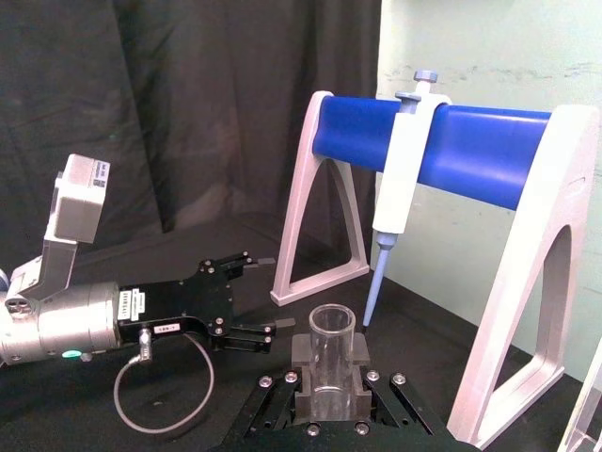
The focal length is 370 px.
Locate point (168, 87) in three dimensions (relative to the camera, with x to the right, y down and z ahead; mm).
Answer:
(-238, -253, 668)

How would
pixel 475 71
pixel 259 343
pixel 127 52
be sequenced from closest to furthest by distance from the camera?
pixel 259 343 < pixel 127 52 < pixel 475 71

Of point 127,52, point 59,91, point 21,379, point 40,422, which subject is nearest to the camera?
point 40,422

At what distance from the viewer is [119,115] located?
2.076ft

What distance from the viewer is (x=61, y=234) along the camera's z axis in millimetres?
225

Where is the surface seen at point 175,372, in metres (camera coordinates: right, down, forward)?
(-0.136, 0.159, 0.402)

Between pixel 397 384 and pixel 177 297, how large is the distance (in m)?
0.24

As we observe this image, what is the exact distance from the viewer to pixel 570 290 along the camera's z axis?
1.037 ft

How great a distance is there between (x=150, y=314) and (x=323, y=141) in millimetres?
269

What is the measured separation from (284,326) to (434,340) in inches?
8.45

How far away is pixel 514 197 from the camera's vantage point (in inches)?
10.34

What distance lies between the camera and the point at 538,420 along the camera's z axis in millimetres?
341

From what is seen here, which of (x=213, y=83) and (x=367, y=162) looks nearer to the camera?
(x=367, y=162)

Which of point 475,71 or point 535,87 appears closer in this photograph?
point 535,87

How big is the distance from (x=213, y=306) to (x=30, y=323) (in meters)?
0.14

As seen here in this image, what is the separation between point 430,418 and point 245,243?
0.60 m

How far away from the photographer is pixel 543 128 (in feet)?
0.81

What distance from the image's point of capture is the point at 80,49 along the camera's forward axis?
1.855ft

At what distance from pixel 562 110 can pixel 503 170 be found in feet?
0.17

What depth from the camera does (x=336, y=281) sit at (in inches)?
22.08

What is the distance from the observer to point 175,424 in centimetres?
34.4

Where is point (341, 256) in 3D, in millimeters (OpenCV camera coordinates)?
(72, 51, 640)

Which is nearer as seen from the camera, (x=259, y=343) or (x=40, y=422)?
(x=259, y=343)
